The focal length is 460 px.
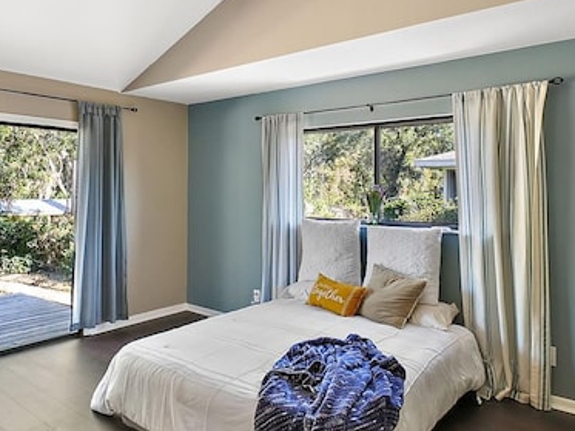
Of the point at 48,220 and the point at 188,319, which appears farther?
the point at 188,319

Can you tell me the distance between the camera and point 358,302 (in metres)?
3.53

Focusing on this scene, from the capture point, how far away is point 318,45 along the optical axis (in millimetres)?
3025

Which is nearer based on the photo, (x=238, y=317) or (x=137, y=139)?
(x=238, y=317)

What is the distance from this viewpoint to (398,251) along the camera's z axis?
3657 mm

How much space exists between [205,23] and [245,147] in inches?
56.8

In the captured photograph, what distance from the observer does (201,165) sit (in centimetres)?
525

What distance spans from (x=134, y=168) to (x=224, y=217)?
1.11 metres

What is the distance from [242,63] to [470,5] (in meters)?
1.70

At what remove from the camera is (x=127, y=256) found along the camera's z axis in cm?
471

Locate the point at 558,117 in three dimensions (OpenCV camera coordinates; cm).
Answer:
(181, -67, 313)

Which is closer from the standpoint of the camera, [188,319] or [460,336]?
[460,336]

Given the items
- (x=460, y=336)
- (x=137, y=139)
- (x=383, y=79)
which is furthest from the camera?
(x=137, y=139)

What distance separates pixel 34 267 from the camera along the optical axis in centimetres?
427

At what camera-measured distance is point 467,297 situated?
3498 mm

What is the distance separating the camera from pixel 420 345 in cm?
296

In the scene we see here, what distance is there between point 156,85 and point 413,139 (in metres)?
2.41

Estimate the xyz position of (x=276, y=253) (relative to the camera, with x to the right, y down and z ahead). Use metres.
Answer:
(-0.12, 0.35, 4.54)

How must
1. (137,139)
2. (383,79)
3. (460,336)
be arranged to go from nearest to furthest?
(460,336), (383,79), (137,139)

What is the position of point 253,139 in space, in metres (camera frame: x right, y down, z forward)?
(-0.37, -0.82, 4.76)

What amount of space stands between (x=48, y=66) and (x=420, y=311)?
3.67m

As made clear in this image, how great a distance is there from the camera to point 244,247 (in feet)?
16.2

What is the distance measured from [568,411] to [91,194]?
411cm
